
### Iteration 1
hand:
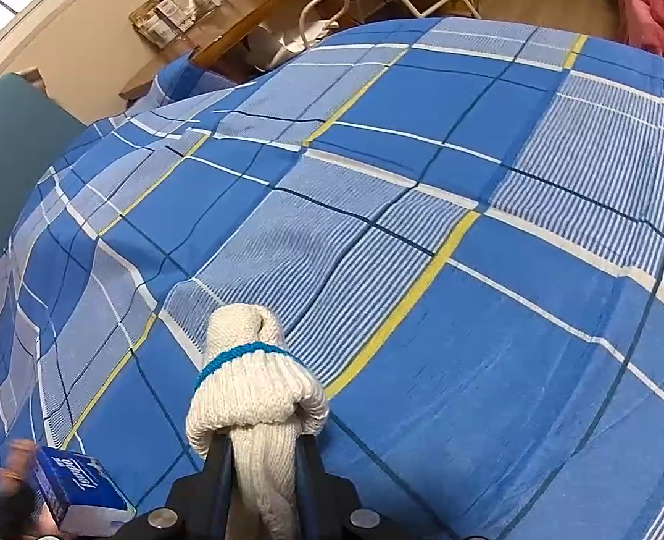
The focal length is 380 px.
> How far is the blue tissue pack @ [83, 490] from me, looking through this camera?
Approximately 17.0 cm.

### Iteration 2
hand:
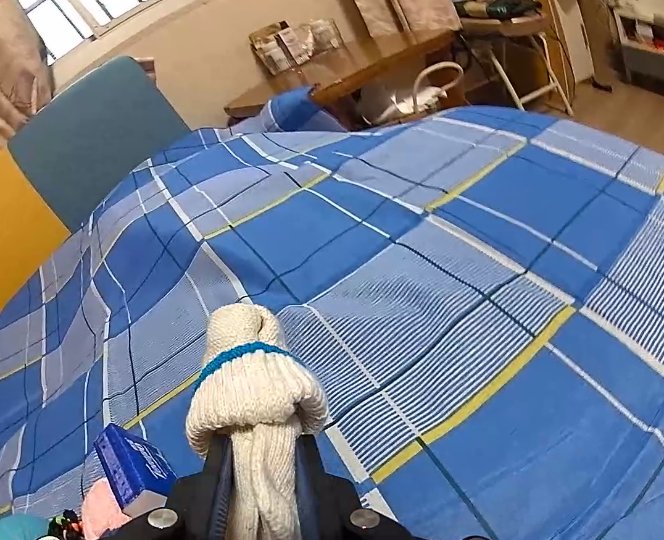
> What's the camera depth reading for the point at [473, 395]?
I'd say 19.6 cm.
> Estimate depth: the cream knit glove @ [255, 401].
Estimated at 10.8 cm.
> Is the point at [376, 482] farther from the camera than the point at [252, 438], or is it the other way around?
My answer is the point at [376, 482].
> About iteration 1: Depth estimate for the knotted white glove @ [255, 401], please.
10.5 cm from the camera.
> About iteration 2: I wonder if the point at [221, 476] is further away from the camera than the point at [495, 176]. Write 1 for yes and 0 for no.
0

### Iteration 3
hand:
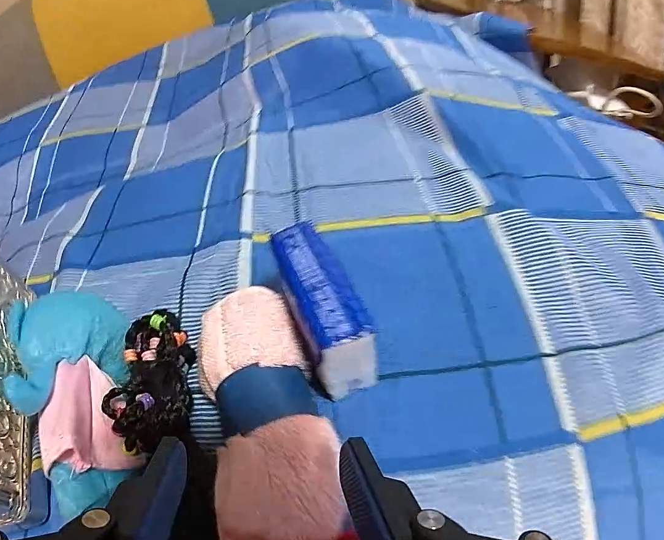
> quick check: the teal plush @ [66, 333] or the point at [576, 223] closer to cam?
The teal plush @ [66, 333] is closest.
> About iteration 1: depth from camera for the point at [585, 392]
12.5 cm.
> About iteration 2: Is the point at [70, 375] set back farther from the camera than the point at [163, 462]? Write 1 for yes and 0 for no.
1
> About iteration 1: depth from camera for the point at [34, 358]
Close to 37.0 cm.
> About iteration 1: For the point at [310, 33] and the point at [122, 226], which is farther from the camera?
Probably the point at [310, 33].
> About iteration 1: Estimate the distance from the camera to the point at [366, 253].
Maybe 21.4 cm.
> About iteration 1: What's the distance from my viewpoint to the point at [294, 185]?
Around 28.0 cm.
